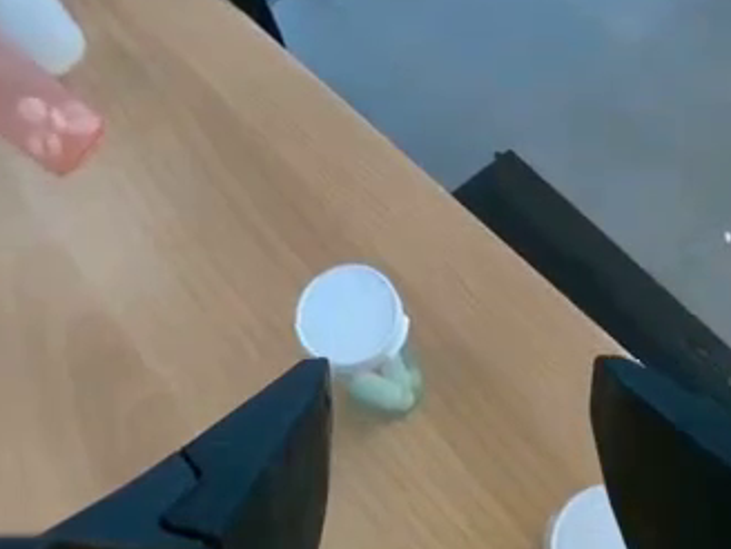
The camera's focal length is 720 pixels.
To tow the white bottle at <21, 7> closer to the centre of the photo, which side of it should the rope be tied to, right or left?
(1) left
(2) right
(2)
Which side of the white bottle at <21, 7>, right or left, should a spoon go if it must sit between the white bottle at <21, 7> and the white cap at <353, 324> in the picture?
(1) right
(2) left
(1)
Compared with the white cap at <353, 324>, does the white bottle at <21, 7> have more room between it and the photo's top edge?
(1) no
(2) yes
(1)
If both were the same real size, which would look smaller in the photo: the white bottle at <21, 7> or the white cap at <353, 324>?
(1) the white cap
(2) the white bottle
(2)
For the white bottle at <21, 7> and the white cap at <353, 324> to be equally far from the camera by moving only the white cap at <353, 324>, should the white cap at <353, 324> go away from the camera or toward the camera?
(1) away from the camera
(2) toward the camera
(1)
